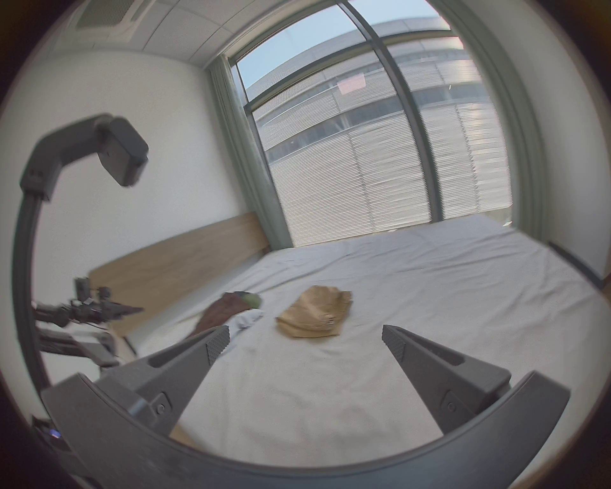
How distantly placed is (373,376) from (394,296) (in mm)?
309

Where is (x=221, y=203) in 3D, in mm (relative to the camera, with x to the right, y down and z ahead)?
(-770, -382, 1407)

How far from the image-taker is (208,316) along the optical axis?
681 mm

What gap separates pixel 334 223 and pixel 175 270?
135.3 cm

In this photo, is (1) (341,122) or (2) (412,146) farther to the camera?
(1) (341,122)

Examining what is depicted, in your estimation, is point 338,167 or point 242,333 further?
point 338,167

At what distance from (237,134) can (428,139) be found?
1697 millimetres

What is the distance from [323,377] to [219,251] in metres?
1.19

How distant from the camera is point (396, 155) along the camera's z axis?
114.0 cm

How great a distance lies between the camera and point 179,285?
899 millimetres

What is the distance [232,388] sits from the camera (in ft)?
1.13

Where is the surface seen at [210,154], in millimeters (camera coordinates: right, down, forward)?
(-910, -870, 1338)

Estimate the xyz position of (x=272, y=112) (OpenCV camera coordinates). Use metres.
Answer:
(-0.331, -1.372, 1.420)

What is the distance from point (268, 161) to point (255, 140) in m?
0.27

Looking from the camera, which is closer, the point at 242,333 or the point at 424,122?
the point at 242,333

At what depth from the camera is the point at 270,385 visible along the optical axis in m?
0.34

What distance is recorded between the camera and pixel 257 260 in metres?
1.63

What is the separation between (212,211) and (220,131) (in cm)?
96.3

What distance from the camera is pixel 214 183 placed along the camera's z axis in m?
1.36

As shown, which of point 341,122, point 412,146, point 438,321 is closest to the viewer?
point 438,321

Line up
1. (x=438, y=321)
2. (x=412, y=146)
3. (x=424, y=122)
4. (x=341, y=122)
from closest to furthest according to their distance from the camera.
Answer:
(x=438, y=321)
(x=424, y=122)
(x=412, y=146)
(x=341, y=122)

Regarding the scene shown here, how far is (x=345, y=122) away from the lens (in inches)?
47.41

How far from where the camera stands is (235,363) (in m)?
0.44
